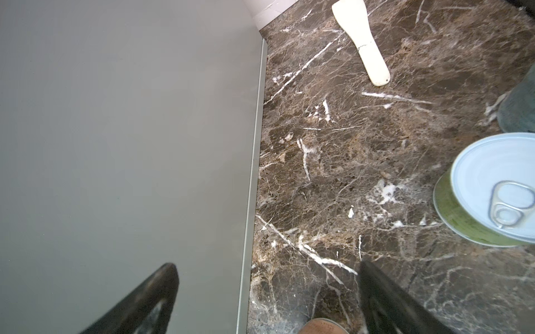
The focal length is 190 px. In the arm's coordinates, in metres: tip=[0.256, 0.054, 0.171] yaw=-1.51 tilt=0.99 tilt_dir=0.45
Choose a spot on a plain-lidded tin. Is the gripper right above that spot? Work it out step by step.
Plain-lidded tin: pixel (483, 195)
Where the gripper would land: (334, 261)
Error right in the picture ≈ 0.129 m
Error up in the picture ≈ 0.045 m
Picture right, in the arm's axes = (cos(yaw), sin(yaw)) = (cos(-1.51), sin(-1.51)) = (0.061, -0.998)
Picture up, in the arm's axes = (-sin(yaw), cos(yaw)) = (0.998, 0.061)
Move = error right · picture right + error up · picture up = 0.129 · (0.061, -0.998) + 0.045 · (0.998, 0.061) = (0.053, -0.126) m
New position = tip + move = (0.256, 0.054) + (0.053, -0.126) = (0.309, -0.072) m
Distance to move = √(0.053² + (-0.126)²) = 0.137 m
Lined up (within 0.02 m)? 0.137 ≥ 0.02, so no
